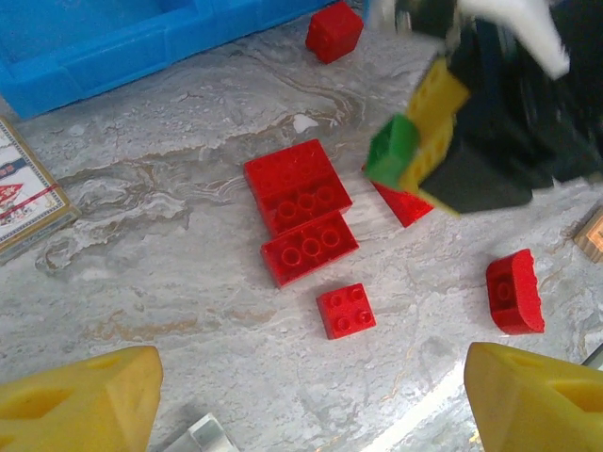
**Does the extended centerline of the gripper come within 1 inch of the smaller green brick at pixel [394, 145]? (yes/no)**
No

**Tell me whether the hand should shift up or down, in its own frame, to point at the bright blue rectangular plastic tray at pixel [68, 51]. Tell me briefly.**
It's up.

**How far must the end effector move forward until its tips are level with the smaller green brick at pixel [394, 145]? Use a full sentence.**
Projected onto the approach axis, the distance from the fingertips to the smaller green brick at pixel [394, 145] comes to 14.8 centimetres.

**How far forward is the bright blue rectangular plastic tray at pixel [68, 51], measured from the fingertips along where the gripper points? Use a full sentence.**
The gripper's remaining advance to be level with the bright blue rectangular plastic tray at pixel [68, 51] is 19.4 centimetres.

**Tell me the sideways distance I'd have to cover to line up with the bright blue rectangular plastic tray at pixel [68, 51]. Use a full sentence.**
Measured sideways from the fingers, the position of the bright blue rectangular plastic tray at pixel [68, 51] is 15.9 centimetres left.

